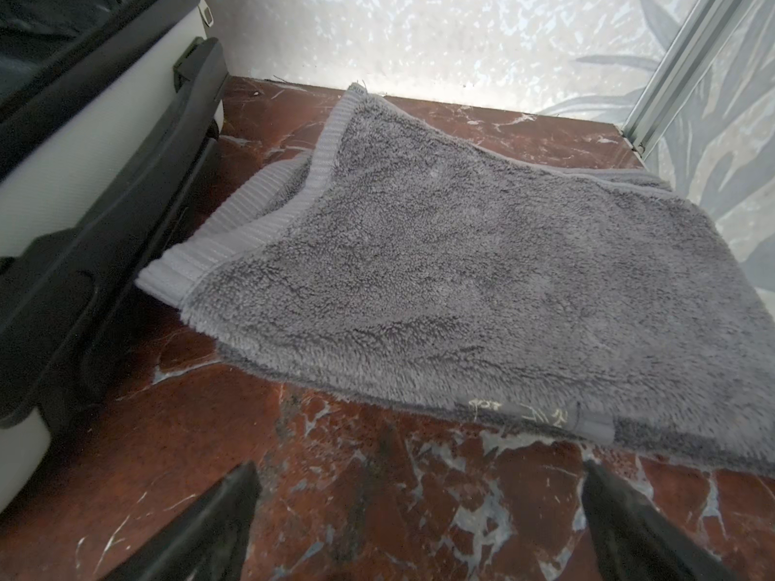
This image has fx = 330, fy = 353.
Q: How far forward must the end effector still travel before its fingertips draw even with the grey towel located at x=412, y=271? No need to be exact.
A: approx. 10cm
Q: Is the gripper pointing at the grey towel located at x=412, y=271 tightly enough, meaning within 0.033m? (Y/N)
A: Y
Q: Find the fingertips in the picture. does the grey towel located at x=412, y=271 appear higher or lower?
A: higher
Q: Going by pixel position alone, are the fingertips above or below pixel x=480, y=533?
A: above
